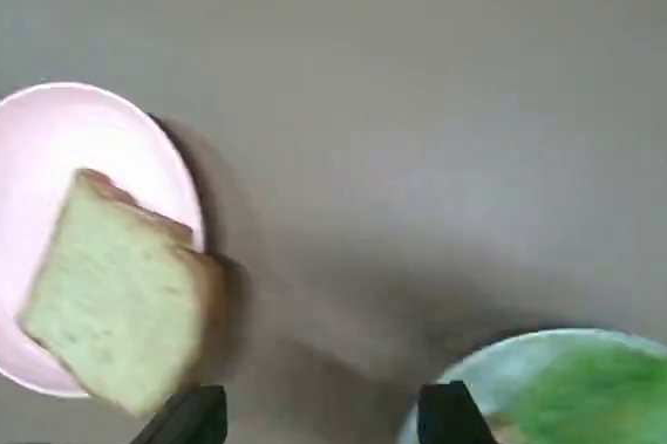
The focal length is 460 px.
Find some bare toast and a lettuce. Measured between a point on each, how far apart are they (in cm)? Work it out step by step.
Bare toast: pixel (114, 292), depth ≈ 26.1 cm
Lettuce: pixel (614, 400), depth ≈ 21.8 cm
Difference in the image plane ≈ 27.0 cm
Depth difference = 26.1 - 21.8 = 4.3 cm
Total distance = sqrt(difference in the image plane^2 + depth difference^2) = sqrt(27.0^2 + 4.3^2) = 27.3 cm
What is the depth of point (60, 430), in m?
0.324
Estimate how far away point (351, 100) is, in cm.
27.1
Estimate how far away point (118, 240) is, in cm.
26.3
